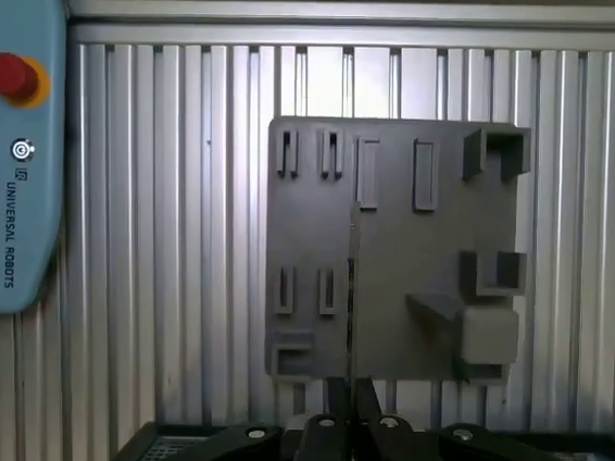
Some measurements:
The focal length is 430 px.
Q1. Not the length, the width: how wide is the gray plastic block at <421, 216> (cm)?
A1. Around 19.6 centimeters.

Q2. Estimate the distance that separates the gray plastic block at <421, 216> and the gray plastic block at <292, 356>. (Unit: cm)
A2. Around 15.4 centimeters.

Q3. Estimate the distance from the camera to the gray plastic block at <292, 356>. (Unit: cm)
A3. Around 34.3 centimeters.

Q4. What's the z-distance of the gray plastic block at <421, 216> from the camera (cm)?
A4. Around 35.2 centimeters.

